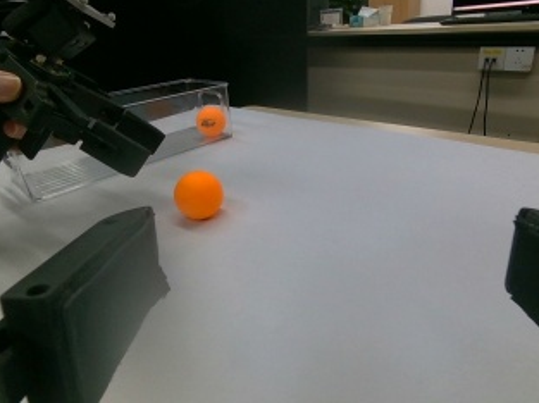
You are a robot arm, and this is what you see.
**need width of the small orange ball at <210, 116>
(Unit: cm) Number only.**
3.9

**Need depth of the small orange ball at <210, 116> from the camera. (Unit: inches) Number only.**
18.8

